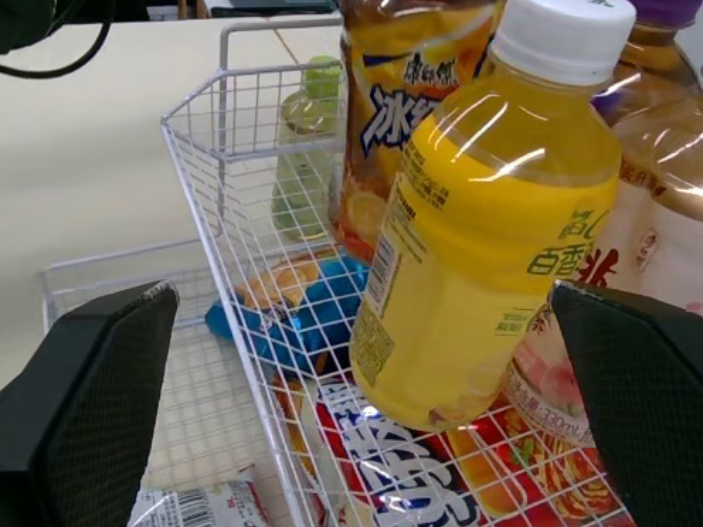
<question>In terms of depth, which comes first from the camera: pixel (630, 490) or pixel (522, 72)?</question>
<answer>pixel (630, 490)</answer>
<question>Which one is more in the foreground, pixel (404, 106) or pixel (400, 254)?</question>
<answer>pixel (400, 254)</answer>
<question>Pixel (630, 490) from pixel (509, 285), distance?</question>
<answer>9.1 centimeters</answer>
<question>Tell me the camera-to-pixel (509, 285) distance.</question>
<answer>16.7 centimeters</answer>
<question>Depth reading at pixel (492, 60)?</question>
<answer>15.2 centimeters</answer>
